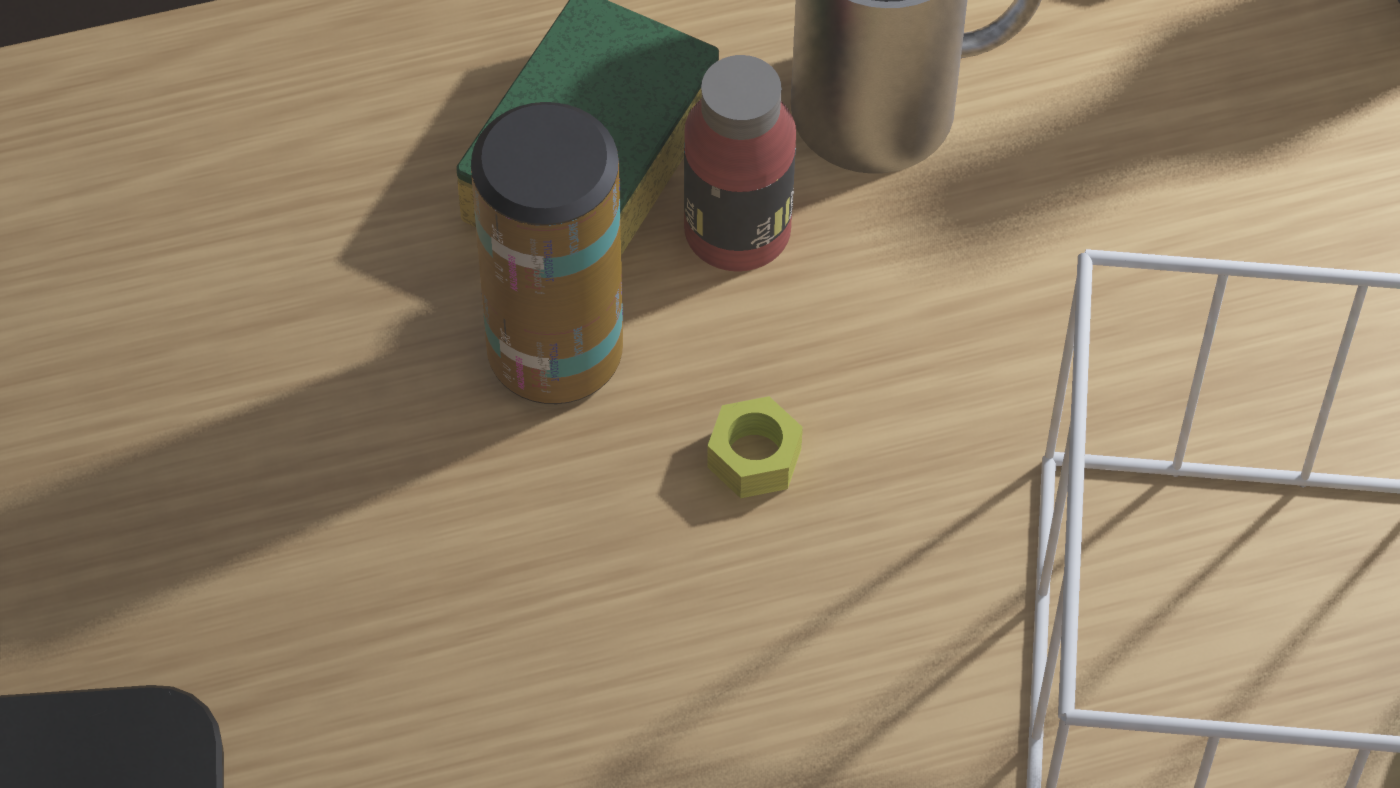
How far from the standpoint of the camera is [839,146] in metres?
1.436

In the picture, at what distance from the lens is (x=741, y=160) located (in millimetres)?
1362

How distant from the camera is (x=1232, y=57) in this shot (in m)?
1.477

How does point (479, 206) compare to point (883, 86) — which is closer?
point (479, 206)

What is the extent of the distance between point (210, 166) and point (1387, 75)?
0.480 meters

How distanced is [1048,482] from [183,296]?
0.346m

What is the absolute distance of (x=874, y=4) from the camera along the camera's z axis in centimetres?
135.3

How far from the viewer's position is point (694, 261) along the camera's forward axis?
142.5 centimetres

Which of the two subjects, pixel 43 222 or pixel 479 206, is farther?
pixel 43 222

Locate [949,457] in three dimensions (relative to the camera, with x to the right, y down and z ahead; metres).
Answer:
(0.096, 0.024, 1.380)

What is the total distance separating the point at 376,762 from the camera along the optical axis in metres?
1.313

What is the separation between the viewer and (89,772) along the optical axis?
129.9cm

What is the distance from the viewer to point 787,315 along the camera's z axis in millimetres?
1412

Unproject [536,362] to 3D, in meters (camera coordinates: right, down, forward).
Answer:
(-0.062, -0.012, 1.361)

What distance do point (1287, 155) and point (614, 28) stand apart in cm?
27.6

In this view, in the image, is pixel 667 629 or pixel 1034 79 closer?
pixel 667 629

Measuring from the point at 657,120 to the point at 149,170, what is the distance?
20.8 centimetres
